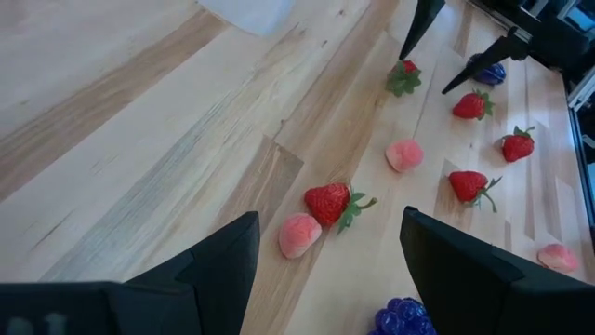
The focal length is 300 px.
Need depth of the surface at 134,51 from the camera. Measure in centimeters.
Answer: I'd estimate 23.8 centimeters.
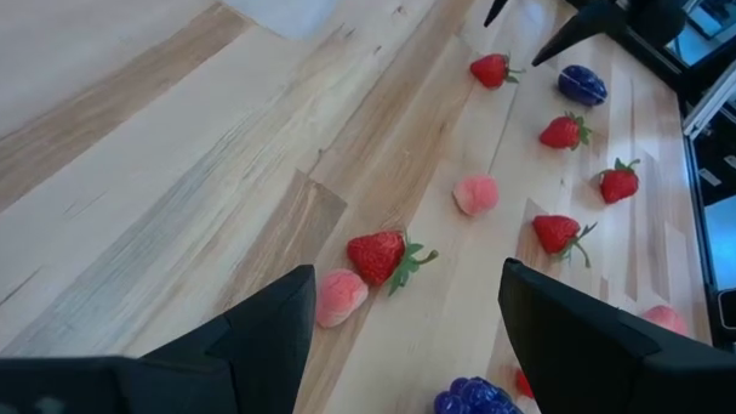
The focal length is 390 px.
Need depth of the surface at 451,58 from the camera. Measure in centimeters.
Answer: I'd estimate 39.1 centimeters.
